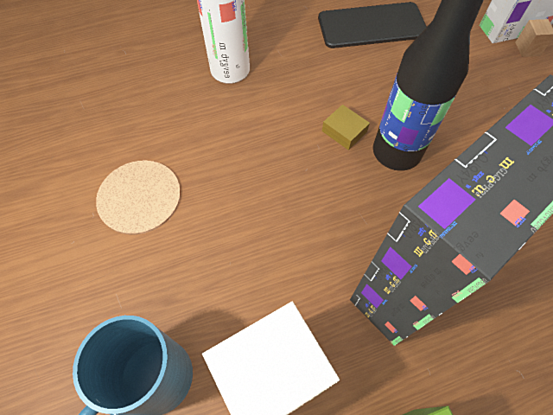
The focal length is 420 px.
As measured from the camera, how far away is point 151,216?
46.4 cm

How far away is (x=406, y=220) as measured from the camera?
24.8cm

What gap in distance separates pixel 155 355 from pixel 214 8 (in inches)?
14.32

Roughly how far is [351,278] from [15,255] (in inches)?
14.07

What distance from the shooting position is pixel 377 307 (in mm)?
375

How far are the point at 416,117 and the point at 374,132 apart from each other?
0.366ft

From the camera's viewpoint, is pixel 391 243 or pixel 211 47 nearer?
pixel 391 243

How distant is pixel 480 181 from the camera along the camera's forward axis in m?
0.246

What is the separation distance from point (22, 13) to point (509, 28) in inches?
27.60

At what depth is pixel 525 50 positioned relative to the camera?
0.569 metres

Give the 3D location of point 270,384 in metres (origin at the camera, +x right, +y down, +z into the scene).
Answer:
(-0.004, 0.126, 0.298)

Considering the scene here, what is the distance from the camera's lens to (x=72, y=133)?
0.522 meters

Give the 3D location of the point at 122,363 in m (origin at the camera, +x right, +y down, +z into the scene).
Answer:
(-0.141, 0.142, 0.382)

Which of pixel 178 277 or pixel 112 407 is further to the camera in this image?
pixel 178 277

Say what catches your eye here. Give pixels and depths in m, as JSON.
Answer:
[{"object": "phone", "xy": [371, 24], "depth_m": 0.598}, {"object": "block", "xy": [535, 37], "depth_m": 0.549}, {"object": "coaster", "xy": [138, 197], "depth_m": 0.475}, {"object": "box", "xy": [270, 366], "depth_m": 0.304}]

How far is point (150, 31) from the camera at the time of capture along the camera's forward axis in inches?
23.83

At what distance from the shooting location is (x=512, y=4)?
537mm

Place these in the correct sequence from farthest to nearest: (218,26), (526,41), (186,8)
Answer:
(186,8)
(526,41)
(218,26)
